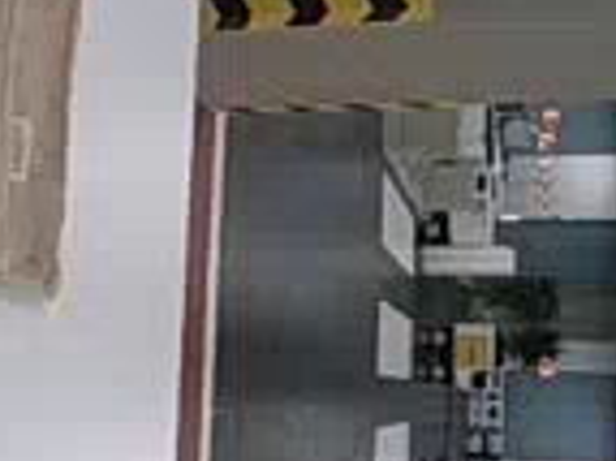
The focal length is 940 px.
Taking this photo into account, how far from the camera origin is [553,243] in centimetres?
1071.7

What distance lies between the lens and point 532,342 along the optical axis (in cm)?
1070.1

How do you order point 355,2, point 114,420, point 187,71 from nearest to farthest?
point 114,420 < point 187,71 < point 355,2

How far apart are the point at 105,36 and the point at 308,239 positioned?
163.32 inches

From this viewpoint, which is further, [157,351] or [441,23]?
[441,23]

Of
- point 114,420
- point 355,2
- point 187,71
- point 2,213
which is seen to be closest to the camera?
point 2,213

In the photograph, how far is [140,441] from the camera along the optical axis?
555 millimetres

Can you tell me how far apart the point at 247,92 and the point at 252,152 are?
0.843m

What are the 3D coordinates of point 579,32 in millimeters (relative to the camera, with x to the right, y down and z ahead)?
(652, -474, 2329)

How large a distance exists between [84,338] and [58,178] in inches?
3.76

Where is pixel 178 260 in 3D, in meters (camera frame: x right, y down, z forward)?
(-0.087, 0.021, 0.620)

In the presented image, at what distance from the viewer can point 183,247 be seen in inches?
24.66

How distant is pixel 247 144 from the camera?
368.1cm

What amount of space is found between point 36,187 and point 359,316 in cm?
561.8

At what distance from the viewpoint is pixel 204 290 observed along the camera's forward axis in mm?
3162

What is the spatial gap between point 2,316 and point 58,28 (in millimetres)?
138

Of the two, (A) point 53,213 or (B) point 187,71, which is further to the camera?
(B) point 187,71

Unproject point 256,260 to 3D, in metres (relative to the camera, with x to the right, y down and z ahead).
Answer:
(-0.214, 0.128, 3.781)

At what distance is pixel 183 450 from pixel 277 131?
1656 millimetres

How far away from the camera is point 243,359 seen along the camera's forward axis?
141.78 inches

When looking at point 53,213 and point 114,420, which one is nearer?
point 53,213

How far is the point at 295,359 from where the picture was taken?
440.3 centimetres

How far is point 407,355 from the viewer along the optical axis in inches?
320.46
